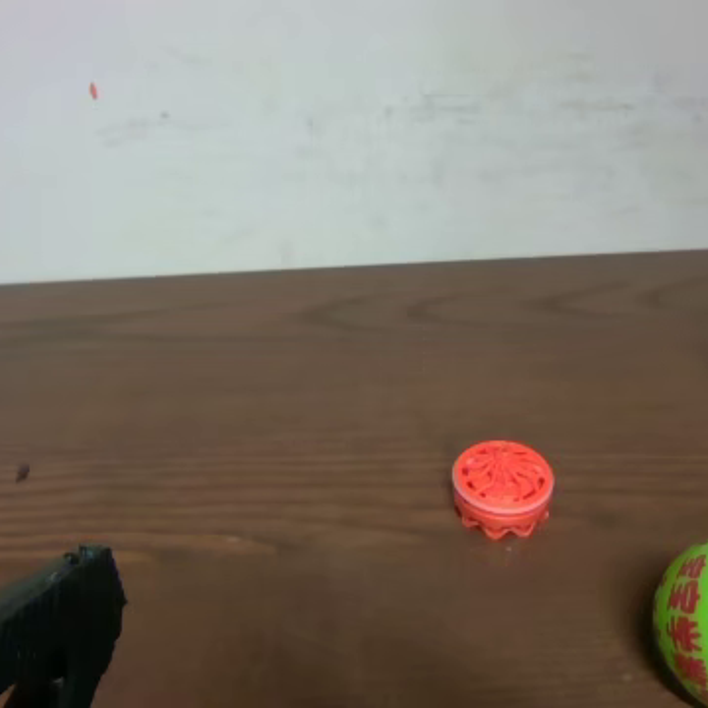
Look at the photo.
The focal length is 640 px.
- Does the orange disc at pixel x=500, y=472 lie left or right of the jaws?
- Right
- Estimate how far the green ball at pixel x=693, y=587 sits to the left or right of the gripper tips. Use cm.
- 10.3 centimetres to the right
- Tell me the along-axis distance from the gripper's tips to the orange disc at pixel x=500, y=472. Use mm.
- About 201 millimetres
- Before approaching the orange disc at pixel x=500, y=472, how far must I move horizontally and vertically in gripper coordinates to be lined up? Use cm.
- 4.5 centimetres to the right, then 12.9 centimetres down
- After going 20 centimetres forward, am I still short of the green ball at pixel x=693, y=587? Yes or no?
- No
